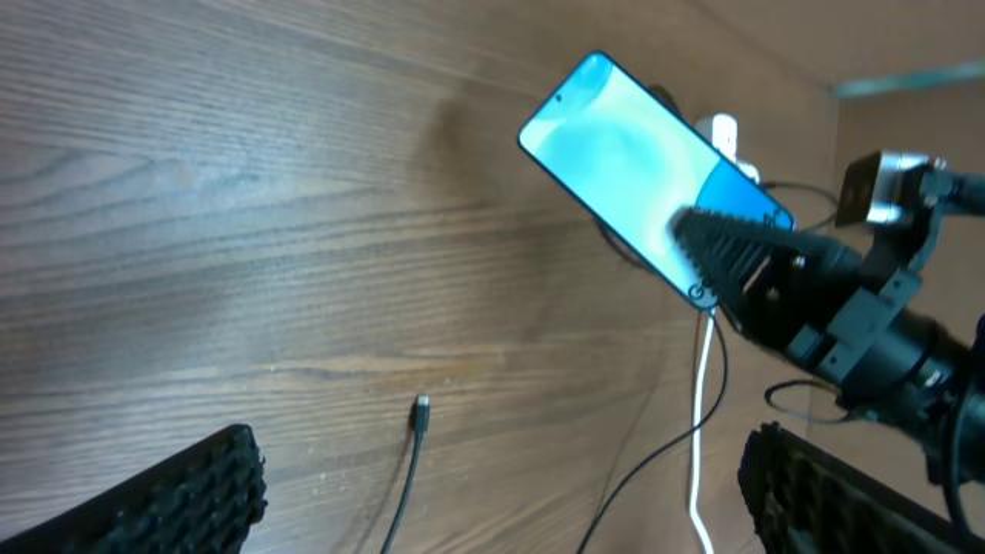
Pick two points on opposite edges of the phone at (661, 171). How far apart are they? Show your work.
Real size ≈ 7.3 cm
Edges: (611, 228), (696, 134)
Size in the image = √((696 − 611)² + (228 − 134)²) = 127 px
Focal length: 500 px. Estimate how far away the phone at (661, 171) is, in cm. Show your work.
Distance = focal length × real size ÷ size in the image = 500 × 7.3 ÷ 127 = 28.7 cm
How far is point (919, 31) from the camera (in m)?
0.618
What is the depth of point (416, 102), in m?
0.367
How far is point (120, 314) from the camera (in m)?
0.269
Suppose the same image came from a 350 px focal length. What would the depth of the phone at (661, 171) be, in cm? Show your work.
Distance = focal length × real size ÷ size in the image = 350 × 7.3 ÷ 127 = 20.1 cm
